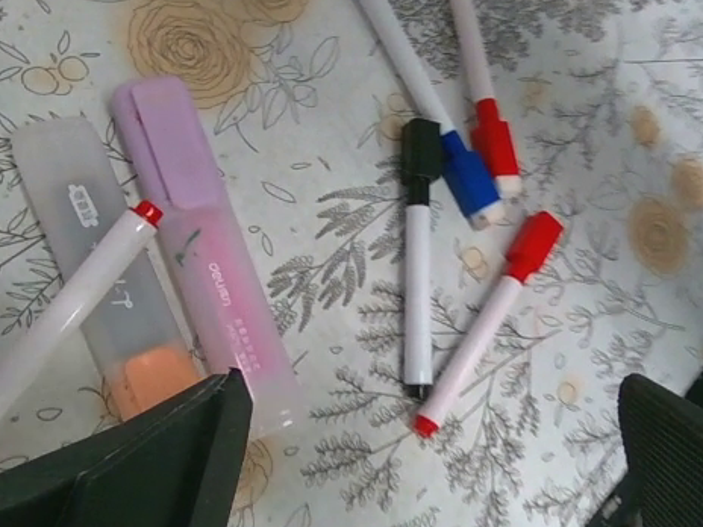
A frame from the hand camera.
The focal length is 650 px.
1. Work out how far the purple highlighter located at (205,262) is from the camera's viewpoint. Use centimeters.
about 20.8 centimetres
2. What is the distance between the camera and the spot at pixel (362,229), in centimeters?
about 24.5 centimetres
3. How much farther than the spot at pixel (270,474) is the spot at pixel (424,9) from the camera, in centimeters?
about 6.3 centimetres
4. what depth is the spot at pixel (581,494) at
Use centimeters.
about 25.3 centimetres
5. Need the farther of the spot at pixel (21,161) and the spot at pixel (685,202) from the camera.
the spot at pixel (685,202)
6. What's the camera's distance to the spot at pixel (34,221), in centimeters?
about 20.7 centimetres
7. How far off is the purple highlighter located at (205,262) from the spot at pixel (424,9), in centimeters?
about 14.7 centimetres
